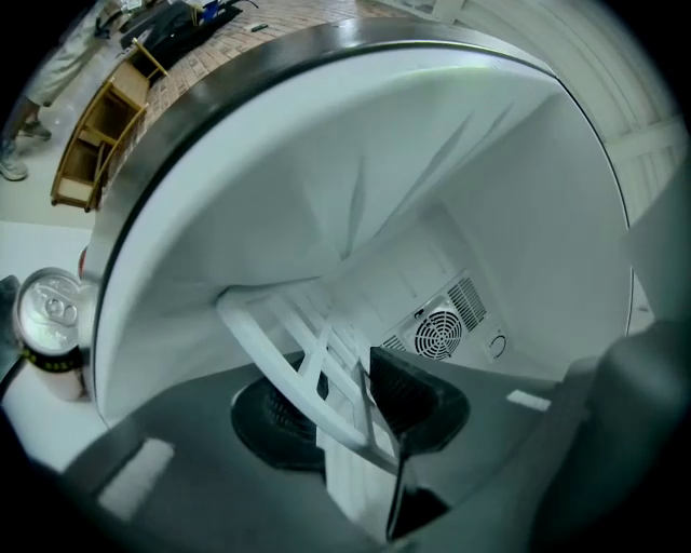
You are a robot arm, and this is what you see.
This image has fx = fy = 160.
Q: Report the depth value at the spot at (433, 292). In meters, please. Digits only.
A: 0.228
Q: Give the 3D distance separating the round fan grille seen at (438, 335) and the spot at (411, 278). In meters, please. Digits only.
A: 0.099
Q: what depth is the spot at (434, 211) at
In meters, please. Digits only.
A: 0.226
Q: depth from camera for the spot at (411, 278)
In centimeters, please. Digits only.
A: 22.8
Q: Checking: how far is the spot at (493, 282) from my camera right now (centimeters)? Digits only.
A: 22.8
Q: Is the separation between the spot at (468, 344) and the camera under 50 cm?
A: Yes
